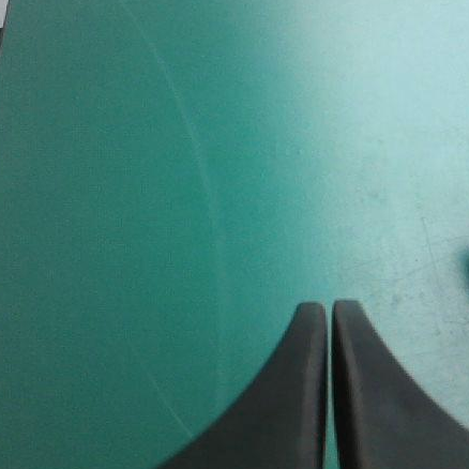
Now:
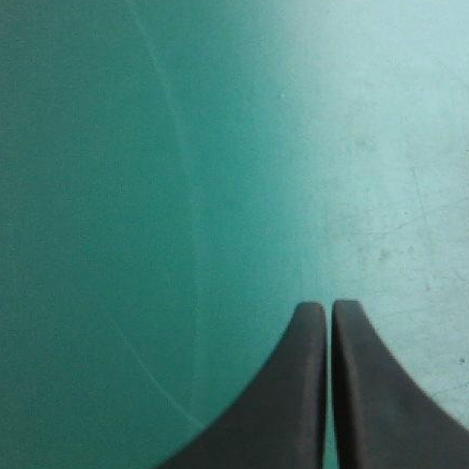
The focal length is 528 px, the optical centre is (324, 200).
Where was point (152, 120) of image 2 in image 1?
[184, 175]
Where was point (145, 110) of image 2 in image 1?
[177, 166]
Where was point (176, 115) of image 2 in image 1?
[205, 170]
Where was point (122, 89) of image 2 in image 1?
[158, 147]
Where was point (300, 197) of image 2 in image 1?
[317, 245]
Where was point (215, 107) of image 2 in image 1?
[240, 163]
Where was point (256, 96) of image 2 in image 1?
[277, 153]
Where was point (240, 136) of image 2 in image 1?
[262, 189]
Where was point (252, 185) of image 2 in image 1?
[272, 234]
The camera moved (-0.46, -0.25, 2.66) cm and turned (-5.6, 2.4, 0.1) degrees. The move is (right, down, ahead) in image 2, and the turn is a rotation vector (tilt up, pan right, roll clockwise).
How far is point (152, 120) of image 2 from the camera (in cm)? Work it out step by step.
Match in image 1: (184, 175)
Lens distortion: small
Without the rotation = (184, 175) rotated by (5.6, -2.4, -0.1) degrees = (158, 123)
Parallax in x = 158 - 152 = 6 px, too small to triangulate
Depth by eye ≈ 32.9 cm
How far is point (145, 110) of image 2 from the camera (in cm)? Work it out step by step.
Match in image 1: (177, 166)
Lens distortion: small
Without the rotation = (177, 166) rotated by (5.6, -2.4, -0.1) degrees = (151, 113)
Parallax in x = 151 - 145 = 6 px, too small to triangulate
Depth by eye ≈ 33.1 cm
